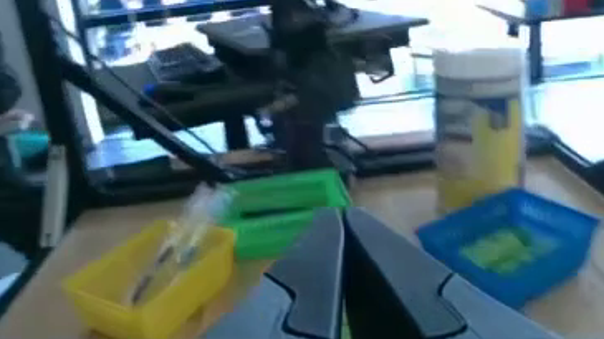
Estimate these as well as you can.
- the point at 459,164 distance from lens: 633 millimeters
- the point at 169,109 depth from viewpoint: 1090 millimeters
- the point at 464,187 depth (from camera): 640 millimeters
- the point at 328,184 distance from viewpoint: 708 millimeters
- farther from viewpoint the point at 186,119 vs the point at 578,52: the point at 578,52
- the point at 201,45 z distance from camera: 1460 millimeters
- the point at 328,184 distance from the point at 459,164: 170 millimeters
